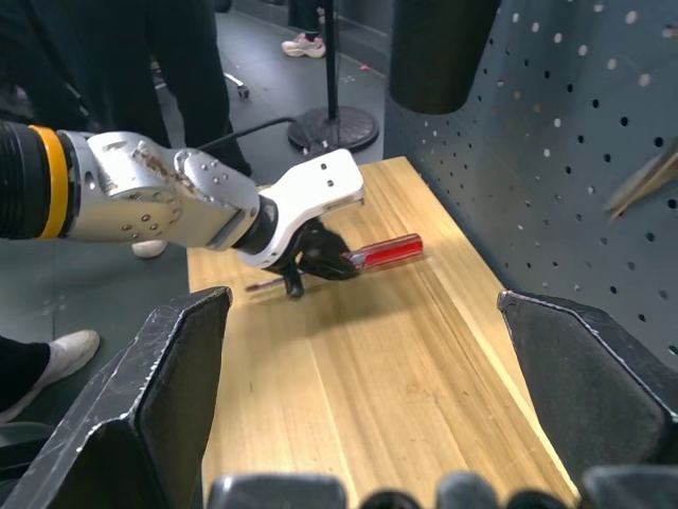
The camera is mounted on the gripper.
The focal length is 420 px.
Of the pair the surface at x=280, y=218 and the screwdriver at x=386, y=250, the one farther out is the screwdriver at x=386, y=250.
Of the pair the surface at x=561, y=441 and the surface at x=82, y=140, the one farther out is the surface at x=82, y=140.
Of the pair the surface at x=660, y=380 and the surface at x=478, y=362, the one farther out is the surface at x=478, y=362.
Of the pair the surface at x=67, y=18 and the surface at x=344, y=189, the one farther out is the surface at x=67, y=18.
